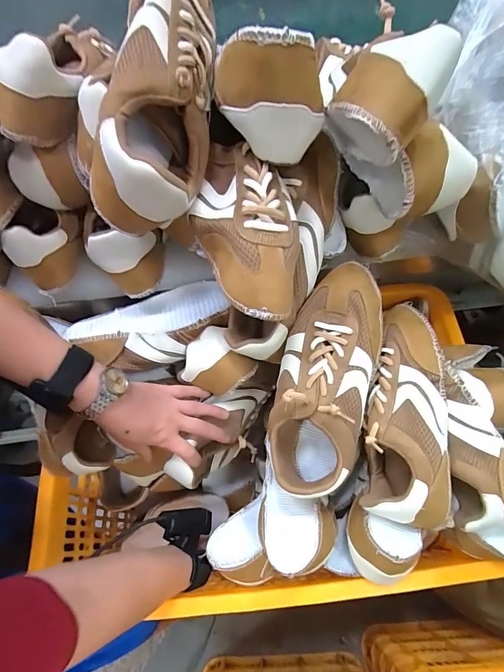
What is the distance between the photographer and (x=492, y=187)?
36.1 centimetres

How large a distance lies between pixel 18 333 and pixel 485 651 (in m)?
0.980

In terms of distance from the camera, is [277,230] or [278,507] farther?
[278,507]

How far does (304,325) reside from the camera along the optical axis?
0.373m

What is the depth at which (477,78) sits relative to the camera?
408 mm

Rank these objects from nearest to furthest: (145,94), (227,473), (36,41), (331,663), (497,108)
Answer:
(145,94) → (36,41) → (497,108) → (227,473) → (331,663)

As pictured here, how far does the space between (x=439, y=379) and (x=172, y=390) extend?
30.0cm

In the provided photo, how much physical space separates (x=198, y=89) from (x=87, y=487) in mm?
528

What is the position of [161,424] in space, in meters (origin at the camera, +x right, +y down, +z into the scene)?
(-0.102, 0.105, 0.392)

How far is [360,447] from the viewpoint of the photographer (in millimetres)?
398

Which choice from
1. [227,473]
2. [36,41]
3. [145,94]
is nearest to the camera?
[145,94]

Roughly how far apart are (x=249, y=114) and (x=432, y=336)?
275mm

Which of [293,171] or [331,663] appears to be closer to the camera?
[293,171]

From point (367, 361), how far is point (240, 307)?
0.470 ft

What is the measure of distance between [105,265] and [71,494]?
32.8 cm

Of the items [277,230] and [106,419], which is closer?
[277,230]

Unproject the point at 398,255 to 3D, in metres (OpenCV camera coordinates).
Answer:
(0.203, -0.103, 0.502)

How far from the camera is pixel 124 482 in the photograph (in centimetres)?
57.4

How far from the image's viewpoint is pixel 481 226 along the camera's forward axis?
40.6cm

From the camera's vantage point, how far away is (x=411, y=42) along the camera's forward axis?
0.975 feet

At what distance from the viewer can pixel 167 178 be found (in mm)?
293

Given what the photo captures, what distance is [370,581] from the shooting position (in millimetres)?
356

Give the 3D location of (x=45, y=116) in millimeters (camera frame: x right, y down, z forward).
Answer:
(-202, -207, 397)
